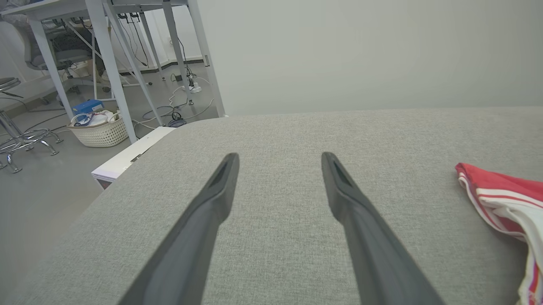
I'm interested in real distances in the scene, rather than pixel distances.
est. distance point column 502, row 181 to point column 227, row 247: 11.7 in
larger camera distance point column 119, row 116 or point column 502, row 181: point column 119, row 116
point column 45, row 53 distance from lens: 44.7 in
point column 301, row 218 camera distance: 8.9 in
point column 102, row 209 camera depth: 11.3 in
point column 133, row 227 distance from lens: 9.8 in
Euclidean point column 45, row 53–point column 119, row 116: 20.8 in
